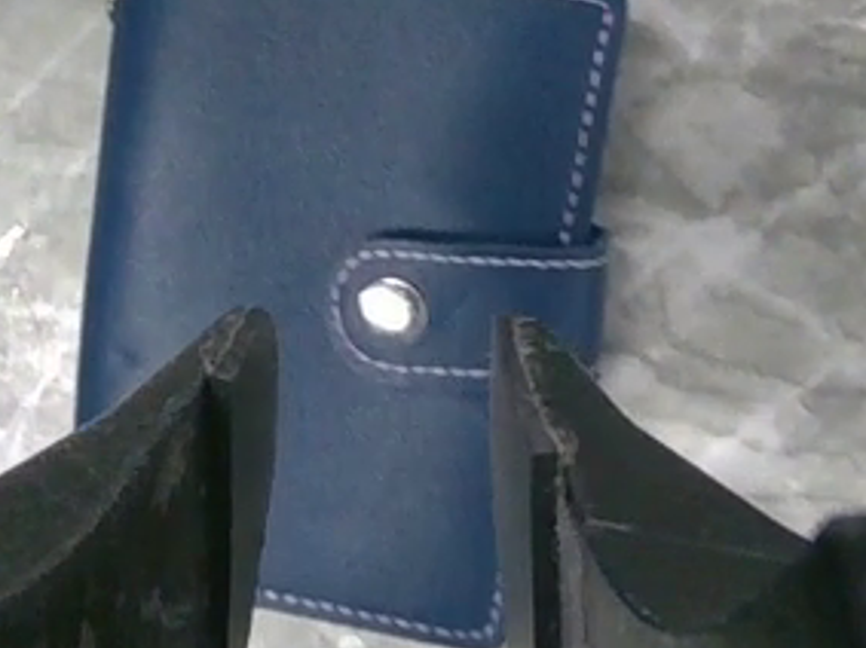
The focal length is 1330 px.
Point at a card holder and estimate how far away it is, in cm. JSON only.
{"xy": [356, 108], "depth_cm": 19.8}
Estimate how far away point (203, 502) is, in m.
0.110
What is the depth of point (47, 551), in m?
0.081
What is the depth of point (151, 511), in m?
0.091
